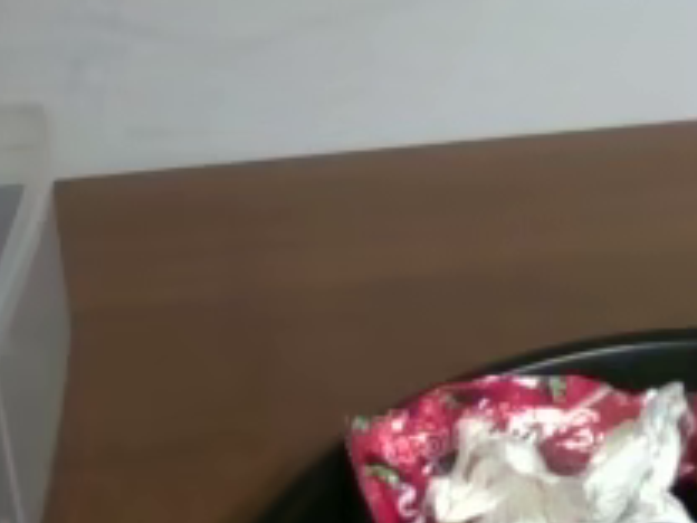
Query: Could you estimate how far point (61, 125) is from the camera?
A) 31.7 cm
B) 62.0 cm
C) 8.3 cm
D) 16.2 cm
Result: B
Query: I need to know which is nearer the camera, point (658, 511) or point (155, 98).
A) point (155, 98)
B) point (658, 511)
Result: B
Query: Which one is farther, camera-wise: point (678, 350) or point (544, 115)?
A) point (544, 115)
B) point (678, 350)
Result: A
Query: Point (132, 186) or point (21, 165): which one is farther away from the camera?
A) point (21, 165)
B) point (132, 186)
Result: B
Query: Please give distance of point (678, 350) from point (61, 125).
A) 80.5 cm
B) 8.1 cm
C) 17.4 cm
D) 37.4 cm
Result: D
